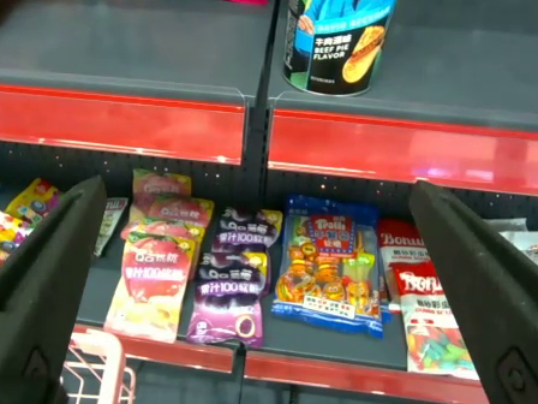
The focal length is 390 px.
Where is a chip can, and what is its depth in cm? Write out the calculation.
Location: (340, 16)
Opposite edges: (286, 35), (382, 42)
Size in the image = √((382 − 286)² + (42 − 35)²) = 96 px
Physical size ≈ 6.0 cm
Depth = focal length × physical size ÷ size in the image = 390 × 6.0 ÷ 96 = 24.4 cm
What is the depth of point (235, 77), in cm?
27.3
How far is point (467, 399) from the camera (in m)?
0.557
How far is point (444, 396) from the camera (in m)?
0.556
